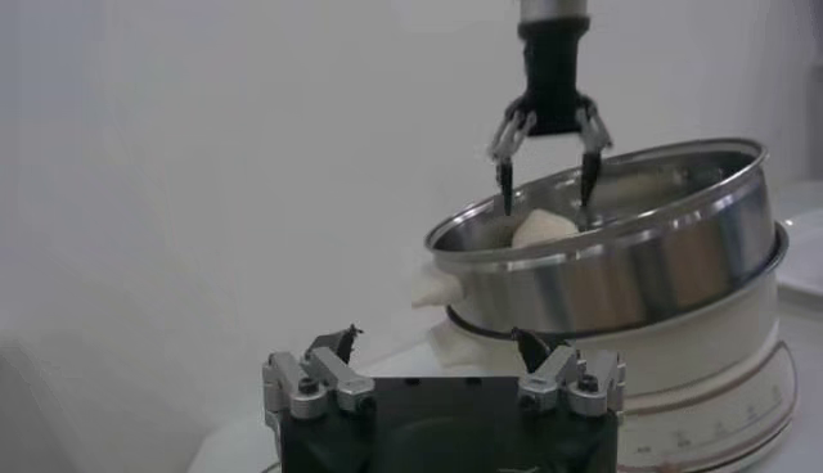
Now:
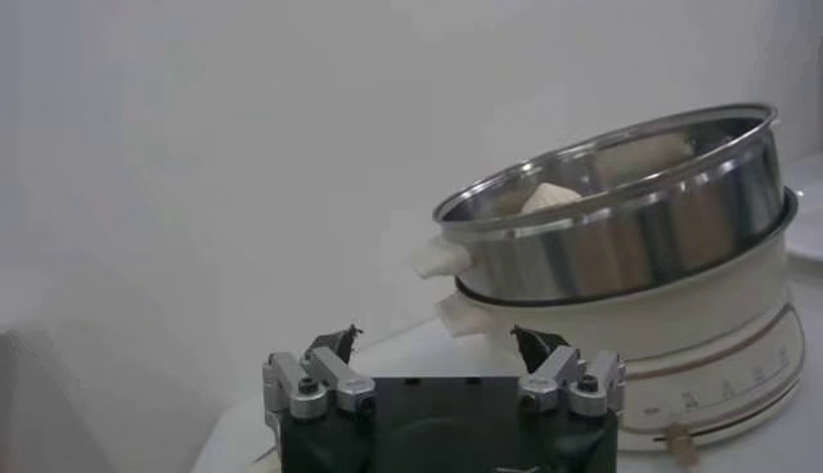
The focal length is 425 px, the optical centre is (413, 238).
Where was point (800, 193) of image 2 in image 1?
[791, 223]
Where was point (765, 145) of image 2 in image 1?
[756, 184]
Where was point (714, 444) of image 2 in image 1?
out of view
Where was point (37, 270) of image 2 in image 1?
[22, 287]
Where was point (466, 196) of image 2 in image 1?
[458, 221]
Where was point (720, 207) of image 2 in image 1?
[713, 245]
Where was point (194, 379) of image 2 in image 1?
[181, 400]
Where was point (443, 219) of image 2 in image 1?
[434, 246]
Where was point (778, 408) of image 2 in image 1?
[772, 447]
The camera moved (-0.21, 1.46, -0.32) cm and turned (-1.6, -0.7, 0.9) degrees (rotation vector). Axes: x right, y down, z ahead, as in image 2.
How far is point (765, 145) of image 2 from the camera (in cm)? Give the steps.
In image 1: (756, 184)
Lens distortion: small
Without the rotation = (756, 184) rotated by (1.6, 0.7, -0.9) degrees = (765, 166)
Parallax in y = 166 - 145 = 21 px
Pixels from centre = 166 - 238 = -72 px
Depth = (focal length × move down - pixels from centre × move ahead) / parallax = (425 × 1.46 - (-72) × (-0.32)) / 21 = (620.5 - 23.04) / 21 = 597.46 / 21 = 28.5 cm
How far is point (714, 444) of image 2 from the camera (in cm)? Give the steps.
In image 1: out of view, so can't triangulate
Depth by eye ≈ 33.0 cm
